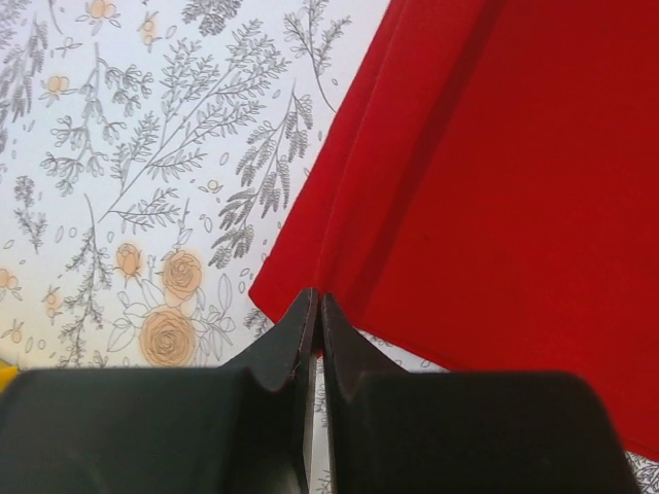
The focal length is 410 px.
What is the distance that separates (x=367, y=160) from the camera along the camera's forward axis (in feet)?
0.671

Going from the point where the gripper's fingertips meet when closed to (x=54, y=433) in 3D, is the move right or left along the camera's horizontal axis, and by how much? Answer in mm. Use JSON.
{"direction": "left", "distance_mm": 19}

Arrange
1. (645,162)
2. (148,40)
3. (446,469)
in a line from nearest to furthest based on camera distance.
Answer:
(446,469)
(645,162)
(148,40)

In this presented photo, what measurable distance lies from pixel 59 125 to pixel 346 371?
11.20 inches

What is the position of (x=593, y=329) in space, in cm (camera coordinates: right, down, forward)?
(12.4, 3.6, 18.2)

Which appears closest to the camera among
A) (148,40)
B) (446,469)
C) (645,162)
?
(446,469)

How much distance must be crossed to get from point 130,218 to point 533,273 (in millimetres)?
230

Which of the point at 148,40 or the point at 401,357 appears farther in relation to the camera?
the point at 148,40

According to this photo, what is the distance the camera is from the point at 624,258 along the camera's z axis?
179 mm

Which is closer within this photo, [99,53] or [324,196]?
[324,196]

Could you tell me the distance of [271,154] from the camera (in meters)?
0.227

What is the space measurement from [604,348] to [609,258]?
0.041 meters

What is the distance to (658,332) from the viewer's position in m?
0.176

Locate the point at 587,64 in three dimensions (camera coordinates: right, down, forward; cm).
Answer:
(12.1, -8.5, 18.2)

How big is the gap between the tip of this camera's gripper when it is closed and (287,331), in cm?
4.9

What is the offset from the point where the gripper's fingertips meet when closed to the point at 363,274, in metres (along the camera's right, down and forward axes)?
(0.023, -0.006, 0.057)

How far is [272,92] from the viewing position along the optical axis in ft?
0.746

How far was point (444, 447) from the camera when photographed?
30 millimetres

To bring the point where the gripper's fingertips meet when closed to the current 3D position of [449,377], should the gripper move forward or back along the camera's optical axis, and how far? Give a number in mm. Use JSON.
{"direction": "back", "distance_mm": 116}

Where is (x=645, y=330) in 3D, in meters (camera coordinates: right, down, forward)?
(0.144, 0.036, 0.177)

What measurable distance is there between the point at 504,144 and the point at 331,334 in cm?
14.3

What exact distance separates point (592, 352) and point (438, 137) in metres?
0.122

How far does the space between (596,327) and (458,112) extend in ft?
0.388

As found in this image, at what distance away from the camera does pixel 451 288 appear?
0.646 ft

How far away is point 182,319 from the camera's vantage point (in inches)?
9.45

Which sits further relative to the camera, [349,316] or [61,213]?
[61,213]

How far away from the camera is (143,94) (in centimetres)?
25.0
